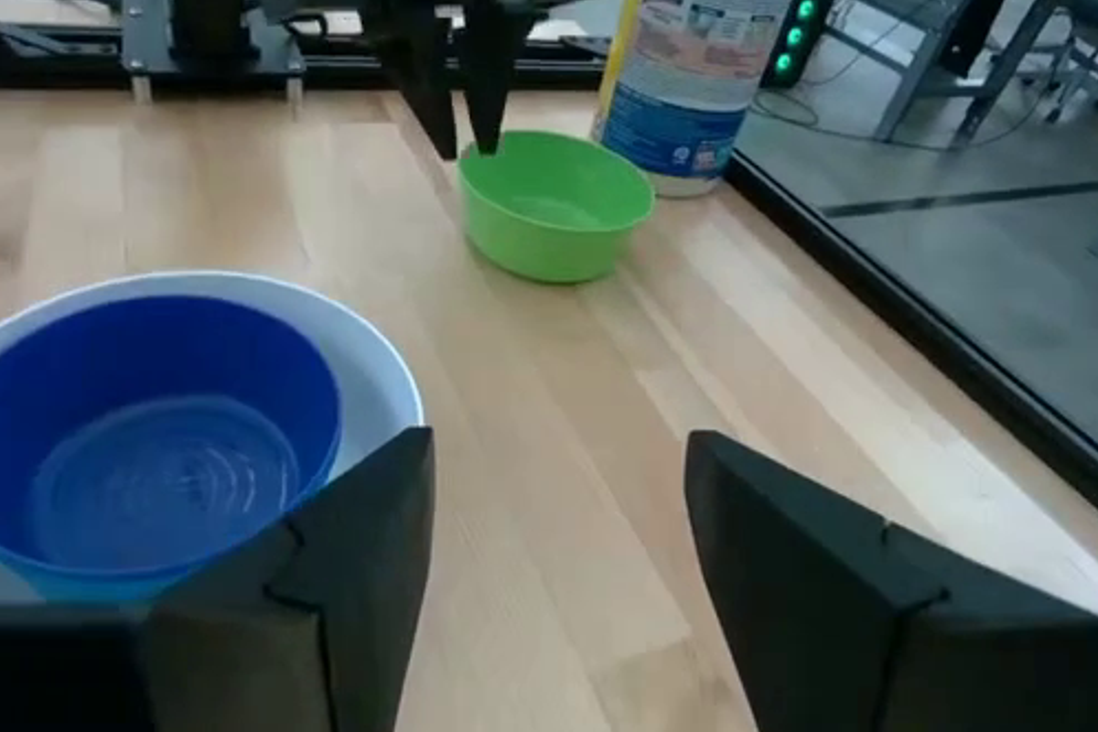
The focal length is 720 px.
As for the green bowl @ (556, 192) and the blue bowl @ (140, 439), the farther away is the green bowl.
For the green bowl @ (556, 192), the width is 11.6 centimetres.
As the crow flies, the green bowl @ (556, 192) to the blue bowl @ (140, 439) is 30.9 centimetres.
